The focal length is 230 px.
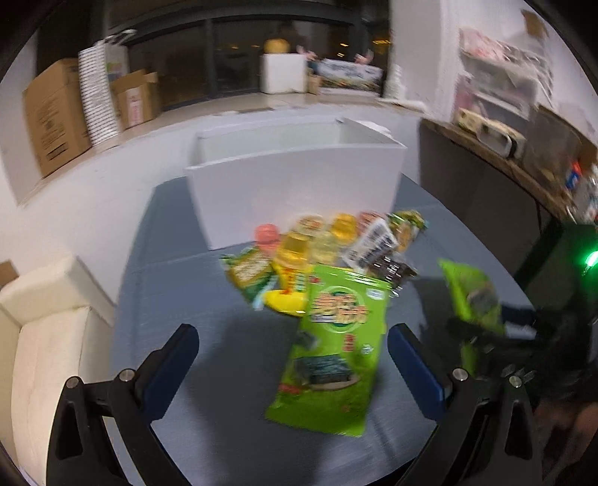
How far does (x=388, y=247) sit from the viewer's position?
10.24 inches

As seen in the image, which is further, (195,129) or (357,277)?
(195,129)

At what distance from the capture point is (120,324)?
214 mm

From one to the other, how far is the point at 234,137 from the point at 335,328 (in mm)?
375

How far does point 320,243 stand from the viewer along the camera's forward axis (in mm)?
274

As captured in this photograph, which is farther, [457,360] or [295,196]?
[295,196]

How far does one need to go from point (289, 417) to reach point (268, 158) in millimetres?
253

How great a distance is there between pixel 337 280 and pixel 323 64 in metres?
0.88

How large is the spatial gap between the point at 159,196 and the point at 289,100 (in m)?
0.46

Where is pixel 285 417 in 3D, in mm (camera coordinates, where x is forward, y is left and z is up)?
(156, 7, -129)

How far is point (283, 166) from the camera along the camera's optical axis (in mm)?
248

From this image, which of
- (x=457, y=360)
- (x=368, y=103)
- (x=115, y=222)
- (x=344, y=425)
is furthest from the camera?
(x=368, y=103)

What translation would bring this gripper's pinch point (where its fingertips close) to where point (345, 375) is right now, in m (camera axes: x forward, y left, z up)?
(0.036, -0.041, -0.060)

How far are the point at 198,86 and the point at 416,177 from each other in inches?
40.05

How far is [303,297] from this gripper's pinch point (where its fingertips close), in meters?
0.09

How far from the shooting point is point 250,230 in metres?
0.30

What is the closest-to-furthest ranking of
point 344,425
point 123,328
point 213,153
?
point 344,425
point 123,328
point 213,153

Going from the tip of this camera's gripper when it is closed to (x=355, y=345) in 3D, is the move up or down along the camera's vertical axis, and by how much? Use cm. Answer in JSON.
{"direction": "down", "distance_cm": 3.8}

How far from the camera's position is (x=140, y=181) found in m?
0.47

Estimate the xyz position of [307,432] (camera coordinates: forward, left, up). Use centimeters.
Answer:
(14.9, -1.0, -14.2)

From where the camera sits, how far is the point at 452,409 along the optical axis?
0.157 ft

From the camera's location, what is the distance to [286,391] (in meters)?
0.16

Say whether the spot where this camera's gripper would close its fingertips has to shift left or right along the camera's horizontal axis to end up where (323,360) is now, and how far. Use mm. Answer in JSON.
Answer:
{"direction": "right", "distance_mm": 24}

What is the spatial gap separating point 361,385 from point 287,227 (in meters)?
0.22

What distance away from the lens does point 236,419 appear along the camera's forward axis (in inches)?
6.15

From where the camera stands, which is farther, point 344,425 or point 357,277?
point 357,277

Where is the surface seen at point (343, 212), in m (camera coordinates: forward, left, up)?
(0.329, -0.072, 0.069)
